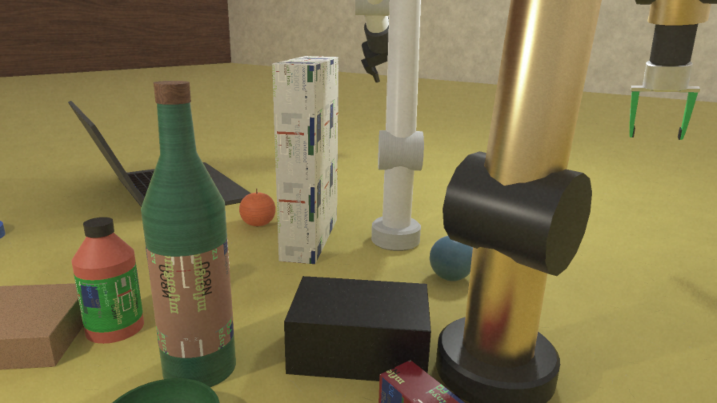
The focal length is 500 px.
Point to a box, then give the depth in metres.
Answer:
(306,154), 0.718 metres

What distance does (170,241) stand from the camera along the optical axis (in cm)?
44.8

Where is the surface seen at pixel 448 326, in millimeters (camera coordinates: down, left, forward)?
(141, -101, 560)

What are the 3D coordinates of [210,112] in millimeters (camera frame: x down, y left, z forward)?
(-368, 613, 2058)

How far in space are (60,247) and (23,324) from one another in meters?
0.30

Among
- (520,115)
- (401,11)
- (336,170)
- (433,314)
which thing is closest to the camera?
(520,115)

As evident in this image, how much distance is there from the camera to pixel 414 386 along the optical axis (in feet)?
1.52

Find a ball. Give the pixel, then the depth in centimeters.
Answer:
[450,259], 69.9 centimeters

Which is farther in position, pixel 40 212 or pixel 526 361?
pixel 40 212

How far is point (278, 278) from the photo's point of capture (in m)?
0.73

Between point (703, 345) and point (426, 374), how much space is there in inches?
14.52

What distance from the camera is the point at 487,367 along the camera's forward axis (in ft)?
1.62

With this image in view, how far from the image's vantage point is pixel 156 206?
444mm

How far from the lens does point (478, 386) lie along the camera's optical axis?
1.579ft

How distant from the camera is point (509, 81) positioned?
0.43 metres

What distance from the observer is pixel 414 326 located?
50.3cm

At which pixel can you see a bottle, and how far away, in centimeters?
[187,250], 45.4 centimeters

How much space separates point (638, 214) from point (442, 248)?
1.807 feet

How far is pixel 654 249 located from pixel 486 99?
187.8 centimetres

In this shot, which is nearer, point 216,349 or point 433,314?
point 216,349
